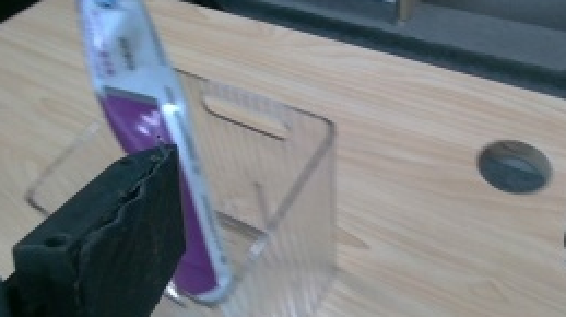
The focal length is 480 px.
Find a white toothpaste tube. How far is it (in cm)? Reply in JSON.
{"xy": [134, 77], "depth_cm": 22.1}
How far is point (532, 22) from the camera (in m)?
1.453
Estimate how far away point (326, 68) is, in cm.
42.3
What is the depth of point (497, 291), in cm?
26.8
